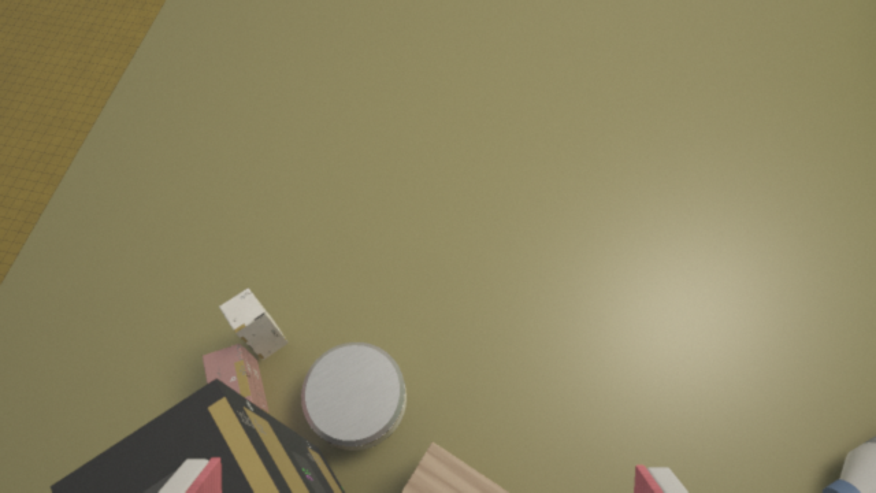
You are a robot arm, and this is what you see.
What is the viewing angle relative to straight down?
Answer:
26 deg
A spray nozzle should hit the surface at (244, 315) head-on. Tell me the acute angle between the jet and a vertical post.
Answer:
1 deg
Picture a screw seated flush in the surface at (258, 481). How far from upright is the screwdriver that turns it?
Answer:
0 deg
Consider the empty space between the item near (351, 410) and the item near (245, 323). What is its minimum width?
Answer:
4.0 cm
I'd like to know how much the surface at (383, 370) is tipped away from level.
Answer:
0 deg
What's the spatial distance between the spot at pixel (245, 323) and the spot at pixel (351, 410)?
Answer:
10.8 cm
